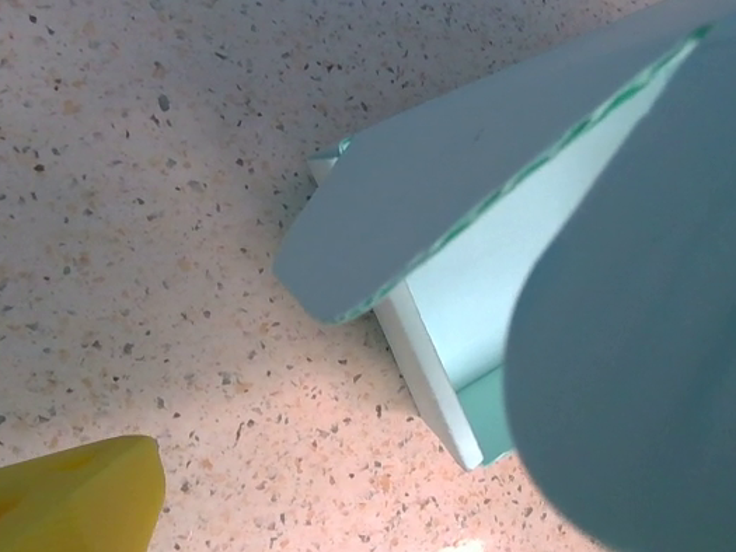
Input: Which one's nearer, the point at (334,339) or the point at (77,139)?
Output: Should be the point at (77,139).
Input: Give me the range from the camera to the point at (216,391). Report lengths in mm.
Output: About 171 mm.
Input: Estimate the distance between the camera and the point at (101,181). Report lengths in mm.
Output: Estimated at 166 mm.
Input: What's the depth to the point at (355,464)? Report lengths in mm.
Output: Estimated at 186 mm.
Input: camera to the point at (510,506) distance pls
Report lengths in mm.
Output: It's roughly 209 mm from the lens.
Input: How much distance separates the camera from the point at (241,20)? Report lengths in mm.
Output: Roughly 191 mm from the viewpoint.
